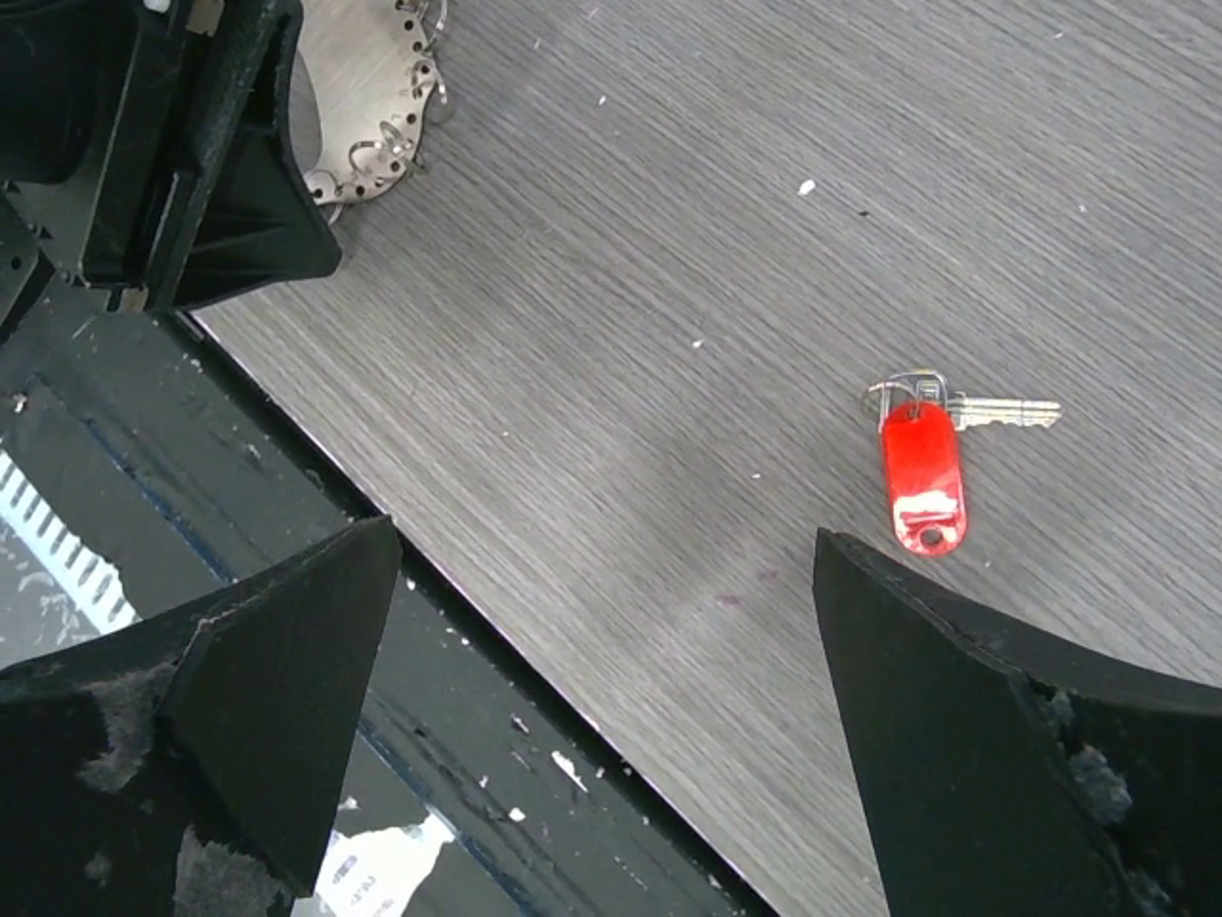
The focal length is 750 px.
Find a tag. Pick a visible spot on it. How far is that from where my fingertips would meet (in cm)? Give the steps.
Where the fingertips would meet: at (599, 548), depth ≈ 14.9 cm
Tag: at (919, 434), depth ≈ 23.1 cm
Ahead = object depth - fingertip depth = 23.1 - 14.9 = 8.2 cm
Right of the fingertips ≈ 9.7 cm
Down from the fingertips ≈ -2.5 cm
Total distance = sqrt(ahead^2 + right^2 + down^2) = sqrt(8.2^2 + 9.7^2 + (-2.5)^2) = 12.9 cm
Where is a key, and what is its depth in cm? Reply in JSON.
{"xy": [969, 411], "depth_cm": 23.2}
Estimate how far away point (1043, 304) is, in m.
0.227
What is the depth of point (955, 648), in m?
0.088
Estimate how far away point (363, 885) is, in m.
0.294
